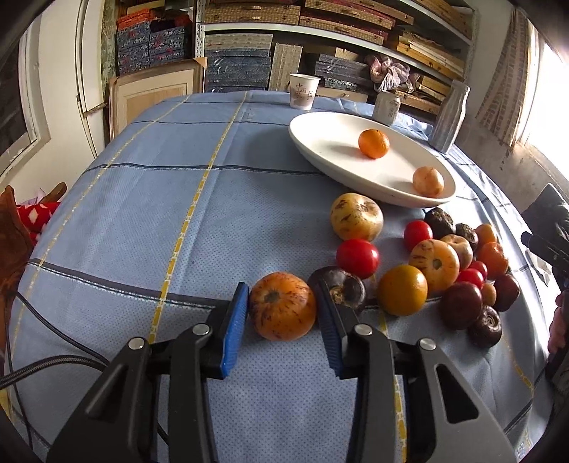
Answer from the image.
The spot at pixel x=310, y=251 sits 6.9 inches from the camera.
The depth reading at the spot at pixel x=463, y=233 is 7.4 inches.
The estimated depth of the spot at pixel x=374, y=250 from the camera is 5.9 inches.
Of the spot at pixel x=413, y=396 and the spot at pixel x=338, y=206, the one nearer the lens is the spot at pixel x=413, y=396.
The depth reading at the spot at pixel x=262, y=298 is 4.3 inches.
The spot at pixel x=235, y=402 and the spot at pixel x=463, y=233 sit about 10.7 inches from each other.
